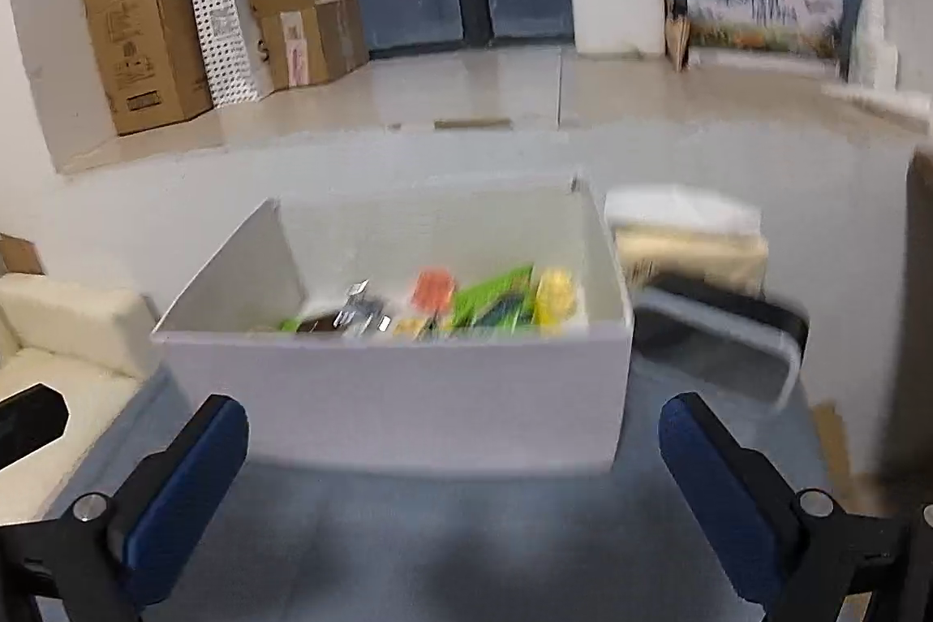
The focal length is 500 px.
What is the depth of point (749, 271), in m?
0.35
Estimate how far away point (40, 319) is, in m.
0.85
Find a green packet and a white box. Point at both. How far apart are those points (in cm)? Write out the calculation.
Green packet: pixel (473, 300), depth ≈ 40.7 cm
White box: pixel (518, 403), depth ≈ 25.7 cm
Offset across the image ≈ 4.5 cm
Depth offset = 40.7 − 25.7 = 15.0 cm
Distance = √(offset across the image² + depth offset²) = √(4.5² + 15.0²) = 15.7 cm
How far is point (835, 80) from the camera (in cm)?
59.6
